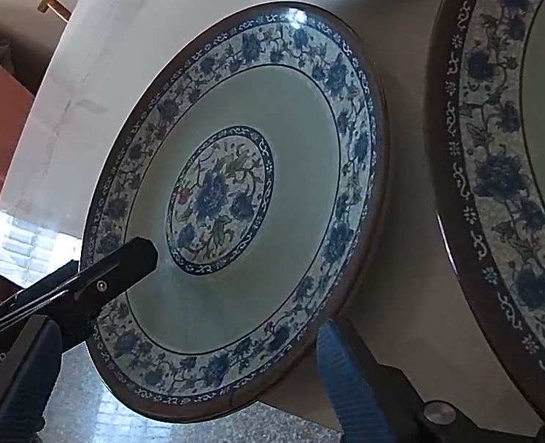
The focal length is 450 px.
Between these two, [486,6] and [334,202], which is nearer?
[486,6]

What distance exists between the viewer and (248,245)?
0.576 feet

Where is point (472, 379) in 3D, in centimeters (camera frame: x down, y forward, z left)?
(4.1, 10.7, -5.5)

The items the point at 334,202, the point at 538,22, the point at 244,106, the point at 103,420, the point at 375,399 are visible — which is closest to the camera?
the point at 375,399

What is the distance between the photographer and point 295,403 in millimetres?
141

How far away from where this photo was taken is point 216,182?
20.3cm

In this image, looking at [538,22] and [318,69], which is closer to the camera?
[538,22]

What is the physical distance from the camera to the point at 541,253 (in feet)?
0.32

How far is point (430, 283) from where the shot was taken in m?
0.12

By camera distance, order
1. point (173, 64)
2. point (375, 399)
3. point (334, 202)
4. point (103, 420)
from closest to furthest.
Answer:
1. point (375, 399)
2. point (334, 202)
3. point (173, 64)
4. point (103, 420)

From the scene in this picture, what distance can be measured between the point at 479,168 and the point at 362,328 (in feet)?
0.19

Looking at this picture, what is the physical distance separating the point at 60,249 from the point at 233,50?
21.6 cm

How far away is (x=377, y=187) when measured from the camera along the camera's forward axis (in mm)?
126

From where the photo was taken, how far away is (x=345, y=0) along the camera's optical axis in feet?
0.61

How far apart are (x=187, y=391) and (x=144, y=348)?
0.04 metres

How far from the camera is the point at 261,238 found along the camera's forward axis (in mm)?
172

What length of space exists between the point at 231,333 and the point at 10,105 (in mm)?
2249

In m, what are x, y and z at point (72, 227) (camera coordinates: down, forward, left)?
(0.005, 0.324, 0.153)

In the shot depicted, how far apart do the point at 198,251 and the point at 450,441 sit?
0.14 metres

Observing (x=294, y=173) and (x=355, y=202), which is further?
(x=294, y=173)

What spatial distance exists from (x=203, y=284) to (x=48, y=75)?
54.3 centimetres

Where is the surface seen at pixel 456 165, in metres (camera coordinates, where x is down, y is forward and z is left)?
(-0.014, 0.112, -0.049)

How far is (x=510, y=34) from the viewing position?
0.375 feet
